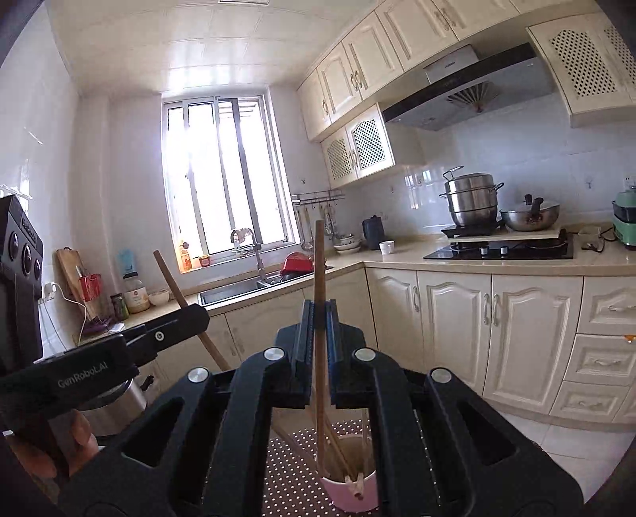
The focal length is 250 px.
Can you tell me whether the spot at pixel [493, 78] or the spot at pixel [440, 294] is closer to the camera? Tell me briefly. Going with the spot at pixel [493, 78].
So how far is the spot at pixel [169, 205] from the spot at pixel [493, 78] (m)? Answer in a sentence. The distance is about 2.00 meters.
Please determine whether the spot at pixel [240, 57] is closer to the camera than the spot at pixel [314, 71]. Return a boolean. true
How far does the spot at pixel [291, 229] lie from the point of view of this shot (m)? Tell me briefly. Maybe 1.96 meters.
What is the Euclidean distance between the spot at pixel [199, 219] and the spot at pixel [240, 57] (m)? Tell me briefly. Looks like 1.24 meters.
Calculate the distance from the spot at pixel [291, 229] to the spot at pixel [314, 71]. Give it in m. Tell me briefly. Just about 1.35 meters.
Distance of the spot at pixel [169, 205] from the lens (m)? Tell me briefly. Roughly 1.47 meters.
